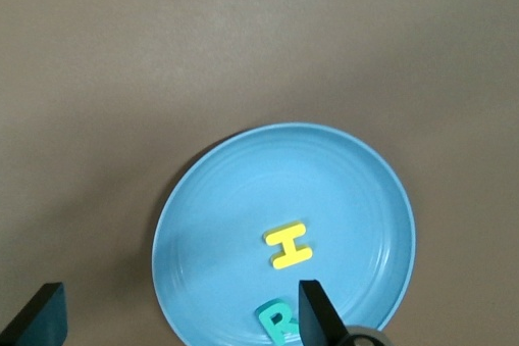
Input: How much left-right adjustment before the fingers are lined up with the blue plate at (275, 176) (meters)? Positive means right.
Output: 0.062
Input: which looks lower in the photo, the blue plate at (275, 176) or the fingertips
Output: the fingertips
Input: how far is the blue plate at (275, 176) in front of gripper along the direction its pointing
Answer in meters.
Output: 0.136
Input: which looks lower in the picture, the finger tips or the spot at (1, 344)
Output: the spot at (1, 344)
